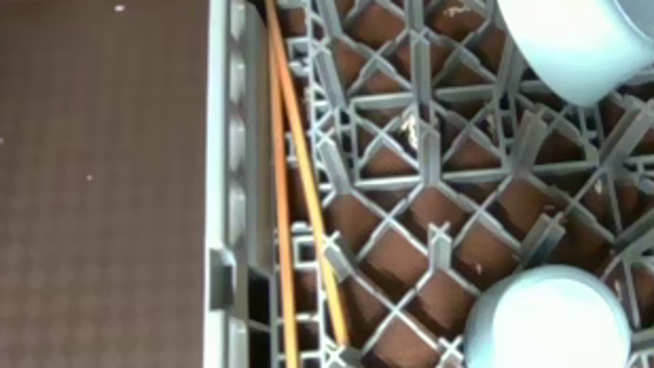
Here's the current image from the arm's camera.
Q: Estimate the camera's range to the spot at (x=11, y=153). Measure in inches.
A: ~18.6 in.
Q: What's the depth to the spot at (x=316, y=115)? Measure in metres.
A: ~0.438 m.
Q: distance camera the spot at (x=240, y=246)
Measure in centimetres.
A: ~36.1 cm.
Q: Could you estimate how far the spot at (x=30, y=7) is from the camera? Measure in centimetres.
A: ~50.7 cm.
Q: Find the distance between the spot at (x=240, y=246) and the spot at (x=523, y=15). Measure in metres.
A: ~0.187 m.
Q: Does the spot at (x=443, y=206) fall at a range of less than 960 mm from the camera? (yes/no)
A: Yes.
